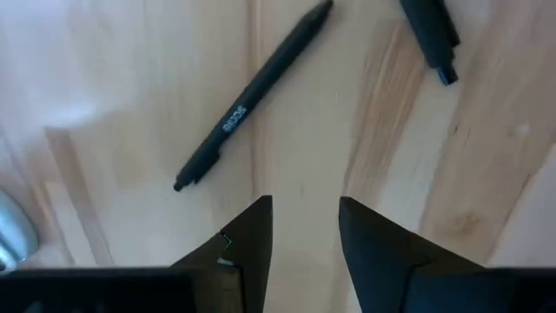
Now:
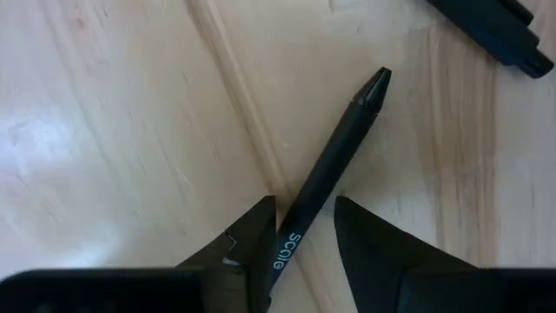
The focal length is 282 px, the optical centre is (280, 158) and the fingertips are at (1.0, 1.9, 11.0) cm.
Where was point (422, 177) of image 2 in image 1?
[351, 126]
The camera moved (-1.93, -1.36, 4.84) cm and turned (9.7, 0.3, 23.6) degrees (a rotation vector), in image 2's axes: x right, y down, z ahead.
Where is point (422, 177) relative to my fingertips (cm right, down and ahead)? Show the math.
Match in image 1: (351, 126)
Lens distortion: small
With the camera's turn undone = (351, 126) rotated by (-9.7, -0.3, -23.6) degrees = (340, 147)
Parallax in x = 340 - 422 = -82 px
Pixels from centre = 340 - 280 = 60 px
Depth = (focal length · move right - pixels from centre · move ahead) / parallax = (282 · (-1.93) - 60 · 4.84) / (-82) = (-544.26 - 290.4) / (-82) = -834.66 / (-82) = 10.2 cm
Right of the camera = (x - centre x) · depth / focal length = (422 - 280) · 10.2 / 282 = 5.1 cm
Down from the camera = (y - centre y) · depth / focal length = (177 - 158) · 10.2 / 282 = 0.7 cm
From the fingertips = (right, down, depth) - fingertips = (5.1, 0.7, 10.2) - (1.0, 1.9, 11.0) = (4.1, -1.2, -0.8) cm
If I closed now, would that point be between the fingertips? maybe
